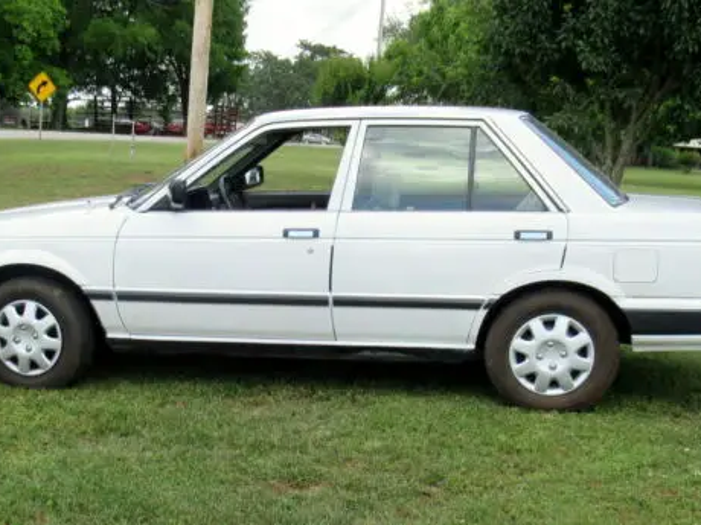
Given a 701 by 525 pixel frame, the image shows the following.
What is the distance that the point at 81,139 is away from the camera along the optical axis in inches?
1716

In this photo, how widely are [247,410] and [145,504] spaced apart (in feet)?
4.20

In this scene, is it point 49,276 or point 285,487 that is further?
point 49,276

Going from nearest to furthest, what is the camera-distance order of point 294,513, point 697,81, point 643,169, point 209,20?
point 294,513
point 697,81
point 209,20
point 643,169

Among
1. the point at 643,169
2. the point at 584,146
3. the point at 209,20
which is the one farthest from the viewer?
the point at 643,169

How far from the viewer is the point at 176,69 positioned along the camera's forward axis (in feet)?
227

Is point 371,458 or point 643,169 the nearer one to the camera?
point 371,458

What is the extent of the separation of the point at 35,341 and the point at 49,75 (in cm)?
5442

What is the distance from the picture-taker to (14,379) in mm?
5079

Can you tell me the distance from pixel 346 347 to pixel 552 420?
44.8 inches

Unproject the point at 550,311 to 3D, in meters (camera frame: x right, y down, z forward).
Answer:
(1.04, 0.25, 4.74)

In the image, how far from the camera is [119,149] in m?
34.3

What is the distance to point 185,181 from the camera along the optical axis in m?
4.98

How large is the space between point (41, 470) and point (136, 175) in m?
18.6

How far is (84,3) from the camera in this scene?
2388 inches

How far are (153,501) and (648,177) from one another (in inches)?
1831

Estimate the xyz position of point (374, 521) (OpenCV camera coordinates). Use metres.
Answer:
(0.09, 1.00, 3.52)

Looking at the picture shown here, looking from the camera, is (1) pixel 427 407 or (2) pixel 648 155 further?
(2) pixel 648 155

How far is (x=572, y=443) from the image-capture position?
4.39 m

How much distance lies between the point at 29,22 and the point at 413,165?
5181 centimetres

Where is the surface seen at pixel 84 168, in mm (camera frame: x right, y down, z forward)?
(-6666, -2368, 22709)

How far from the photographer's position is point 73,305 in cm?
502

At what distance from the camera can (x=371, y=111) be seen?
509cm
